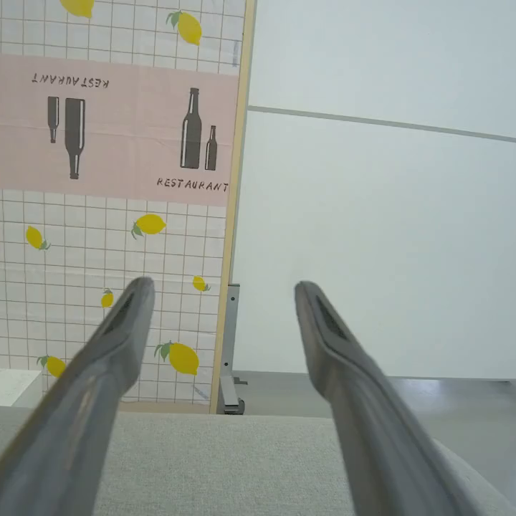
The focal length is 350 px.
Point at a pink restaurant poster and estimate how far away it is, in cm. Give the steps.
Pixel: (112, 135)
Edge pixels: (99, 196), (110, 63)
Apparent size = sqrt((110 - 99)**2 + (196 - 63)**2) = 133 px
Real size ~ 29.8 cm
Distance = focal length * real size / apparent size = 350 * 29.8 / 133 = 78.4 cm
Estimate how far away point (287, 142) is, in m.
1.012
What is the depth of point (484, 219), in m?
1.074
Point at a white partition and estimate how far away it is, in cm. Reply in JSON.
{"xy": [418, 236], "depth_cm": 107.8}
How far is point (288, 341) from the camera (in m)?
1.125
